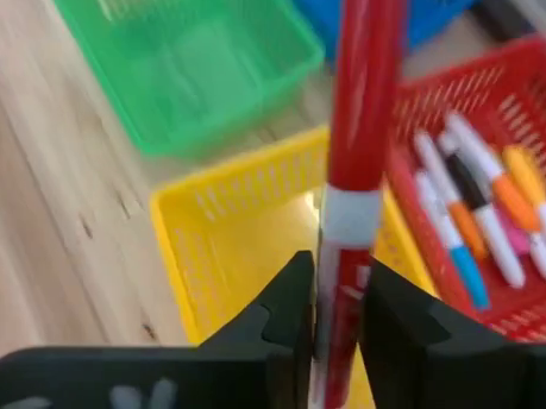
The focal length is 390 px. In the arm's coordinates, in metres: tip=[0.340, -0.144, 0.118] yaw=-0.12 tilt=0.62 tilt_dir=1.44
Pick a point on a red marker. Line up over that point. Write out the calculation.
Red marker: pixel (370, 52)
Where the gripper would land: (331, 263)
Error right in the picture ≈ -0.001 m
Error up in the picture ≈ 0.021 m
Picture right, in the arm's axes = (cos(yaw), sin(yaw)) = (cos(-0.12), sin(-0.12)) = (0.993, -0.120)
Picture up, in the arm's axes = (-sin(yaw), cos(yaw)) = (0.120, 0.993)
Move = error right * picture right + error up * picture up = -0.001 * (0.993, -0.120) + 0.021 * (0.120, 0.993) = (0.002, 0.021) m
Target = tip + move = (0.340, -0.144) + (0.002, 0.021) = (0.342, -0.123) m
Length of the move = sqrt(0.002^2 + 0.021^2) = 0.021 m
Lined up before moving (within 0.02 m)? 0.021 >= 0.02, so no
